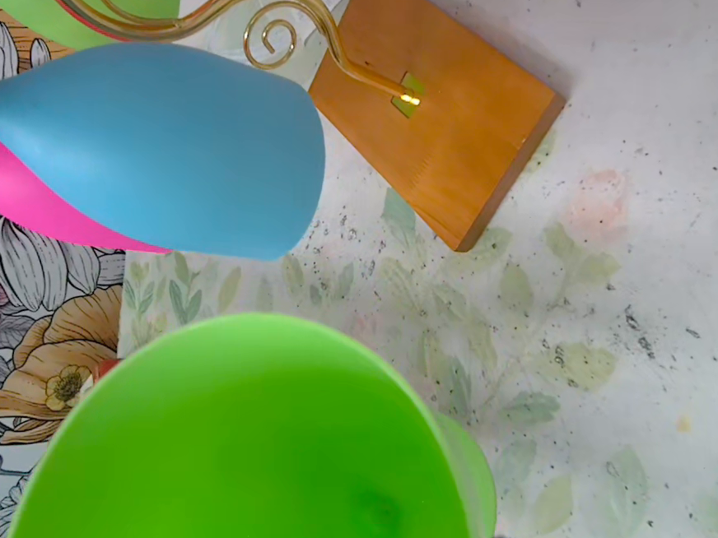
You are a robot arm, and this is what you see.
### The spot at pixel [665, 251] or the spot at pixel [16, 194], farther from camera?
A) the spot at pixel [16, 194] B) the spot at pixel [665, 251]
B) the spot at pixel [665, 251]

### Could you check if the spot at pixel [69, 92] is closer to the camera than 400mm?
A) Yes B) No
A) Yes

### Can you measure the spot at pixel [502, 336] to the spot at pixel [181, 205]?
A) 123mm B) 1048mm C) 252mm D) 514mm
C) 252mm

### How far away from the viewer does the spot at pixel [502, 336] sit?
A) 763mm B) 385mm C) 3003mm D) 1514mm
B) 385mm

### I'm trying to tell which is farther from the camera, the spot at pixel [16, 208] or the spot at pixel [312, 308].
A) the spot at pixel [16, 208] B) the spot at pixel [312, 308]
B) the spot at pixel [312, 308]

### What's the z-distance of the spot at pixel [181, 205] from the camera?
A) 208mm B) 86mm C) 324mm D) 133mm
A) 208mm

